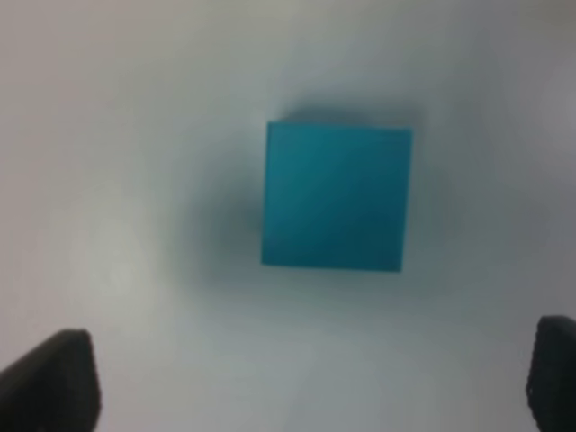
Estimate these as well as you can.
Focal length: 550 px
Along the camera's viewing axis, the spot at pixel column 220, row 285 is 7.5 in out.
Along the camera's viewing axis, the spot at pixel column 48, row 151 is 7.3 in out.
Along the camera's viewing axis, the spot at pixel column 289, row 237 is 5.8 in out.
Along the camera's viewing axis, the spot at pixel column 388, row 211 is 5.8 in out.
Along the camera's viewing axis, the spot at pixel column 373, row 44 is 7.3 in out.
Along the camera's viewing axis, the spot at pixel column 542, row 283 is 7.7 in out.
